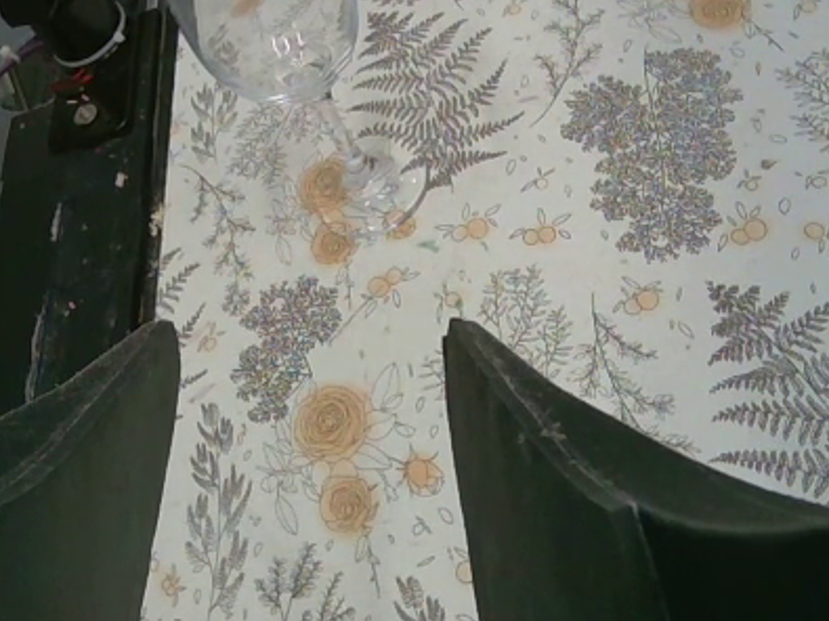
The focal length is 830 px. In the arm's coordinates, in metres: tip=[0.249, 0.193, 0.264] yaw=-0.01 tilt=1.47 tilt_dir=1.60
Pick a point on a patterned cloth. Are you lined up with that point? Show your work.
Patterned cloth: pixel (702, 152)
Going straight down, the gripper lands at: (524, 594)
Gap right in the picture ≈ 0.117 m
Gap up in the picture ≈ 0.200 m
Picture right, in the arm's axes = (cos(yaw), sin(yaw)) = (cos(-0.01), sin(-0.01)) = (1.000, -0.010)
Picture up, in the arm's axes = (-sin(yaw), cos(yaw)) = (0.010, 1.000)
Move = gap right × picture right + gap up × picture up = 0.117 × (1.000, -0.010) + 0.200 × (0.010, 1.000) = (0.119, 0.199) m
New position = tip + move = (0.249, 0.193) + (0.119, 0.199) = (0.368, 0.392) m
Distance to move = √(0.119² + 0.199²) = 0.232 m
Lined up (within 0.02 m)? 0.232 ≥ 0.02, so no
